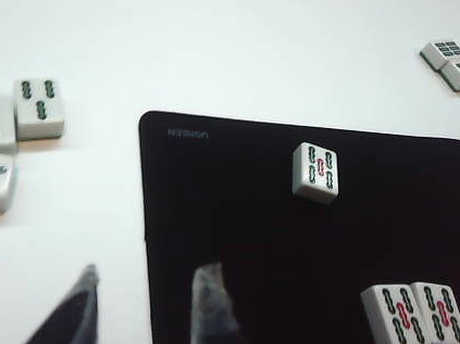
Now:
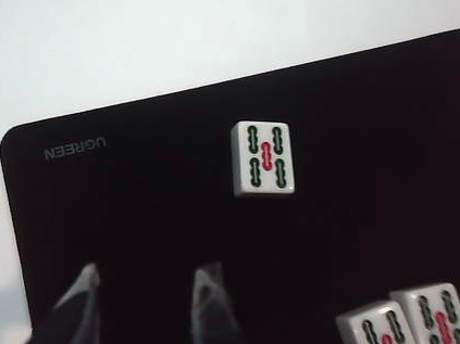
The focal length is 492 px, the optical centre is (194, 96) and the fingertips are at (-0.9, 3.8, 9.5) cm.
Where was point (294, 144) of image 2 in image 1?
[339, 169]
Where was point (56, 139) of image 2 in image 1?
[176, 125]
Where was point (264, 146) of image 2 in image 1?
[319, 161]
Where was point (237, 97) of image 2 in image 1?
[299, 136]
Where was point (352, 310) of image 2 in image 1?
[374, 288]
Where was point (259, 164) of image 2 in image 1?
[315, 170]
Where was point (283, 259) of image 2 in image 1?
[323, 244]
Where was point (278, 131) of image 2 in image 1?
[329, 155]
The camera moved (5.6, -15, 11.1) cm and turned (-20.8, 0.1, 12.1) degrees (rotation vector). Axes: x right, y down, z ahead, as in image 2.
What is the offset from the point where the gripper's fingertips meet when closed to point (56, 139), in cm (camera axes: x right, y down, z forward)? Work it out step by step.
Same point in image 1: (176, 125)
Lens distortion: small
Corrected for the turn = (176, 125) rotated by (20.8, -0.1, -12.1) degrees = (162, -54)
Parallax in y = -54 - 139 = -193 px
Pixels from centre = -54 - 96 = -150 px
Depth = (focal length * move down - pixels from centre * move ahead) / parallax = (492 * (-15) - (-150) * 11.1) / (-193) = (-7380 - (-1665)) / (-193) = -5715 / (-193) = 29.6 cm
Right of the camera = (x - centre x) * depth / focal length = (56 - 194) * 29.6 / 492 = -8.3 cm
Down from the camera = (y - centre y) * depth / focal length = (139 - 96) * 29.6 / 492 = 2.6 cm
Offset = (right, down, depth) - fingertips = (-8.3, 2.6, 29.6) - (-0.9, 3.8, 9.5) = (-7.4, -1.2, 20.1) cm
Between the fingers? no
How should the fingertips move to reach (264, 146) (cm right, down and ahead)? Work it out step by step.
Same point in image 1: (319, 161)
Lens distortion: small
Corrected for the turn = (319, 161) rotated by (20.8, -0.1, -12.1) degrees = (313, -48)
Parallax in y = -48 - 146 = -194 px
Pixels from centre = -48 - 96 = -144 px
Depth = (focal length * move down - pixels from centre * move ahead) / parallax = (492 * (-15) - (-144) * 11.1) / (-194) = (-7380 - (-1598.4)) / (-194) = -5781.6 / (-194) = 29.8 cm
Right of the camera = (x - centre x) * depth / focal length = (264 - 194) * 29.8 / 492 = 4.2 cm
Down from the camera = (y - centre y) * depth / focal length = (146 - 96) * 29.8 / 492 = 3.0 cm
Offset = (right, down, depth) - fingertips = (4.2, 3.0, 29.8) - (-0.9, 3.8, 9.5) = (5.1, -0.8, 20.3) cm
Between the fingers? no
